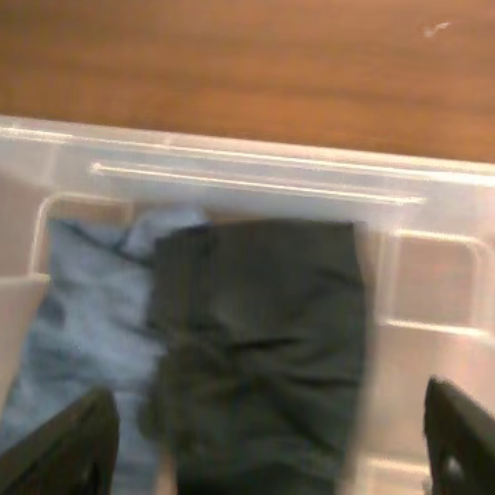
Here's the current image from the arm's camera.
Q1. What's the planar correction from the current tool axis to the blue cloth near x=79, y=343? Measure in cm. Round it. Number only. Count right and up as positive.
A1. (-12, -11)

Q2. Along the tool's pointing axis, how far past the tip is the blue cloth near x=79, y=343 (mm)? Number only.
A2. 174

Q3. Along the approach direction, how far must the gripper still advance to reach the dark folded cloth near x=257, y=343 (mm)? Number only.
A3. 175

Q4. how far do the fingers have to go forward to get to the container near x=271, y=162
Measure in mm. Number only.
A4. 146

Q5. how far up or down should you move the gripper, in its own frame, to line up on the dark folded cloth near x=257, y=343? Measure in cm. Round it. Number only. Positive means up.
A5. -11

